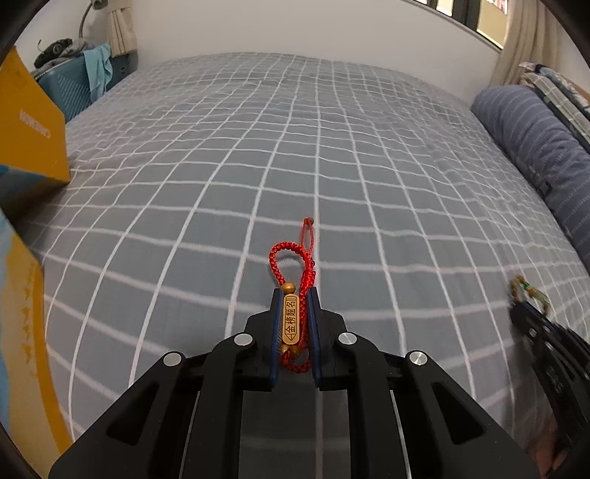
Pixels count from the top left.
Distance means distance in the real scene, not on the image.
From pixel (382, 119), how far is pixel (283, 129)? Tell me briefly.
That's roughly 24 cm.
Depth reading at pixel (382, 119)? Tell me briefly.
About 41 cm from the camera.
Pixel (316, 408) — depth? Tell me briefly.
It's 9 cm away.
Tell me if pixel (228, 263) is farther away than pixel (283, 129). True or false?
False
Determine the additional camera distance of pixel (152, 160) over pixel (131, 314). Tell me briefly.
Looks like 12 cm.
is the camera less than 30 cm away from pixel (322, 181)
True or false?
True
